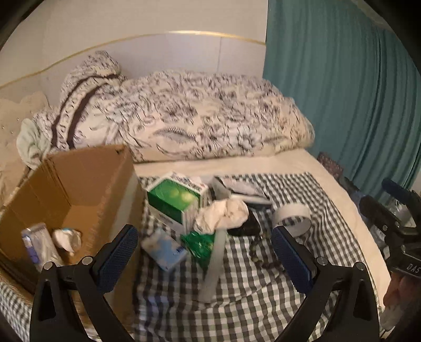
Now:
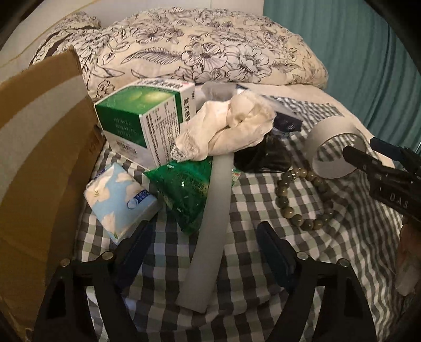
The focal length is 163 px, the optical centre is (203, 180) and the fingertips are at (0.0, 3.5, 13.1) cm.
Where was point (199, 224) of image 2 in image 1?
[208, 264]
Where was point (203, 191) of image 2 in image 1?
[210, 248]
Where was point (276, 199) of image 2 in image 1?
[249, 251]
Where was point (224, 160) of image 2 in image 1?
[222, 232]
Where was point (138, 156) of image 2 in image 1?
[173, 225]
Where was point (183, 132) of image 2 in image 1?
[201, 215]
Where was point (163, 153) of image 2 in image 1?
[189, 225]
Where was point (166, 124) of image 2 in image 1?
[192, 212]
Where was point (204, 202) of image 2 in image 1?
[211, 253]
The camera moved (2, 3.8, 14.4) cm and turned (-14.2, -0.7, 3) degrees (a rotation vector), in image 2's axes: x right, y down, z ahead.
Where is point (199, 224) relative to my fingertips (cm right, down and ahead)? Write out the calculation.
Match in image 1: (208, 264)
Lens distortion: too large to triangulate
Depth ≈ 13.0 cm
Right of the camera ≈ -0.4 cm
Down from the camera ≈ 3.7 cm
Offset = (right, down, depth) - fingertips = (-0.4, 3.7, 13.0) - (0.0, 3.5, 13.1) = (-0.4, 0.2, -0.1) cm
Would the fingertips close on that exact spot? yes
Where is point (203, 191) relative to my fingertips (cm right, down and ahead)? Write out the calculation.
Match in image 1: (210, 248)
Lens distortion: too large to triangulate
Depth ≈ 13.9 cm
Right of the camera = (x - centre x) * depth / focal length = (203 - 203) * 13.9 / 163 = 0.0 cm
Down from the camera = (y - centre y) * depth / focal length = (191 - 180) * 13.9 / 163 = 0.9 cm
Offset = (right, down, depth) - fingertips = (0.0, 0.9, 13.9) - (0.0, 3.5, 13.1) = (0.0, -2.6, 0.8) cm
Would the fingertips close on that exact spot? no
